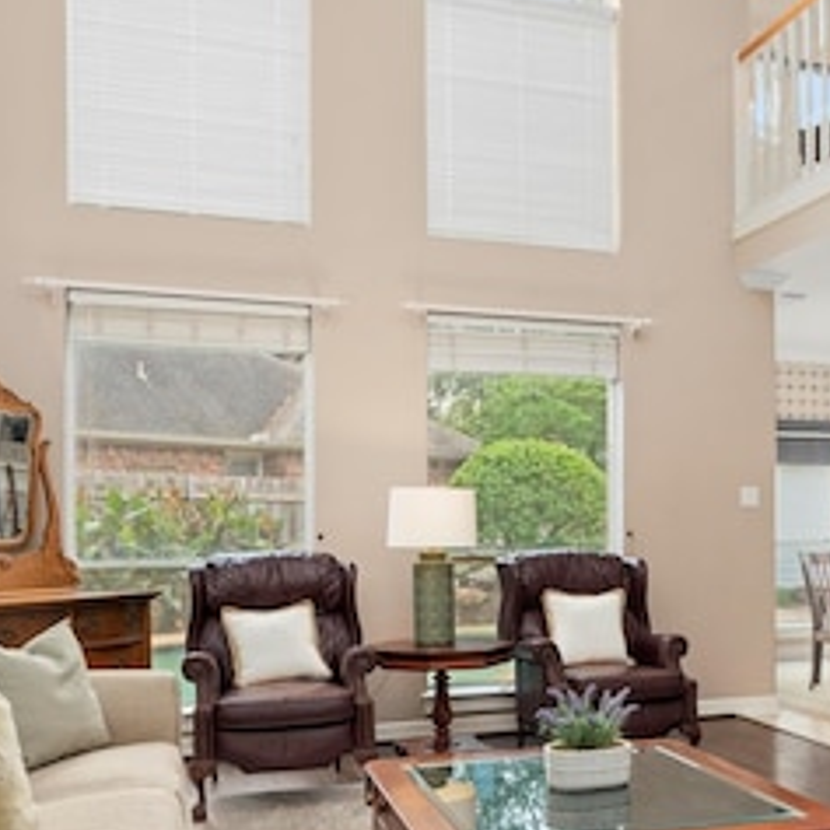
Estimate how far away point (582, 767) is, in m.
2.721
